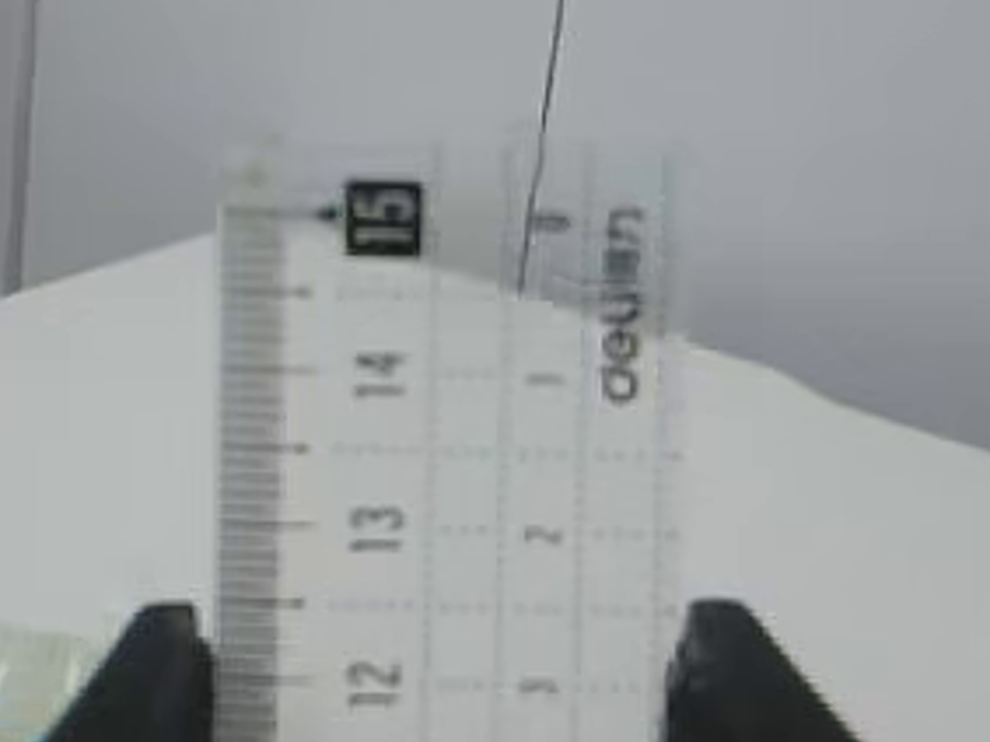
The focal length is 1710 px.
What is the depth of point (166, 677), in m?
0.103
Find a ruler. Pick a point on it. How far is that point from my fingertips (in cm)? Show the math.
Where the fingertips would meet: at (431, 651), depth ≈ 12.1 cm
Ruler: at (453, 390), depth ≈ 10.5 cm
Forward = object depth - fingertip depth = 10.5 - 12.1 = -1.6 cm
Right of the fingertips ≈ 0.1 cm
Down from the fingertips ≈ -1.9 cm
Straight-line distance = √(forward² + right² + down²) = √((-1.6)² + 0.1² + (-1.9)²) = 2.5 cm
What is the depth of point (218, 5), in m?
1.305
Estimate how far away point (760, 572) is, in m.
0.827
